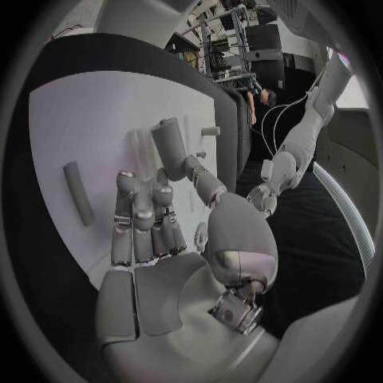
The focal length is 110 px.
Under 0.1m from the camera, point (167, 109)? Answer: no
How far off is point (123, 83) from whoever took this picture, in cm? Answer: The camera is 8.9cm from point (123, 83).
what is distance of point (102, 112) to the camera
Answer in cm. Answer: It's about 8.0cm away.
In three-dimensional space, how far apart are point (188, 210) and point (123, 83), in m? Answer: Close to 0.217m.
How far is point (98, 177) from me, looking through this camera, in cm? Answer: 9.0cm.
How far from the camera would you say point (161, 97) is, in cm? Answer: About 13.7cm.
